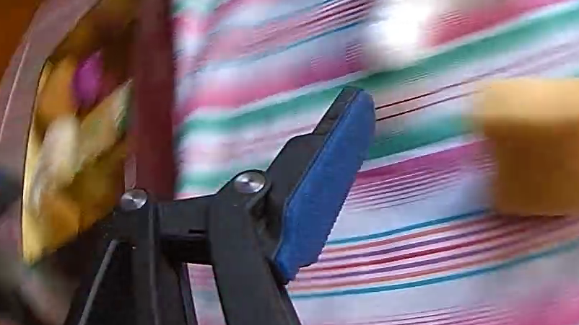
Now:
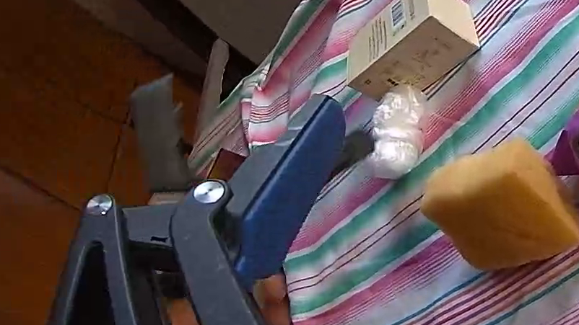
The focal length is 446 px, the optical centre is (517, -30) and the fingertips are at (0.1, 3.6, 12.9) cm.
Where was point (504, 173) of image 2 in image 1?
out of view
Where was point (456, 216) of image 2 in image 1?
[516, 139]
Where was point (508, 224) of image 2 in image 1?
[558, 166]
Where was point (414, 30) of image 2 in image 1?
out of view
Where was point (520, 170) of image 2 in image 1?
out of view
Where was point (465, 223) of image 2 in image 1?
[519, 150]
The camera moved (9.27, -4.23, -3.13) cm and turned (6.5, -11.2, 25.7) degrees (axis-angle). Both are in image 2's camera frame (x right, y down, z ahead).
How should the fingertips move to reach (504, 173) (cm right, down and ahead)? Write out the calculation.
Match in image 1: out of view, so can't triangulate
Estimated depth: about 17.9 cm
Right of the camera: about -0.6 cm
Down from the camera: about 8.8 cm
Offset = (right, down, depth) - fingertips = (-0.6, 8.8, 17.9) - (0.1, 3.6, 12.9) = (-0.7, 5.2, 5.0) cm
Between the fingers? no
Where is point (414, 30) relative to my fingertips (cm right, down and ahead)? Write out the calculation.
Match in image 1: out of view, so can't triangulate
Estimated depth: about 29.4 cm
Right of the camera: about -7.0 cm
Down from the camera: about 4.0 cm
Offset = (right, down, depth) - fingertips = (-7.0, 4.0, 29.4) - (0.1, 3.6, 12.9) = (-7.1, 0.4, 16.5) cm
Between the fingers? no
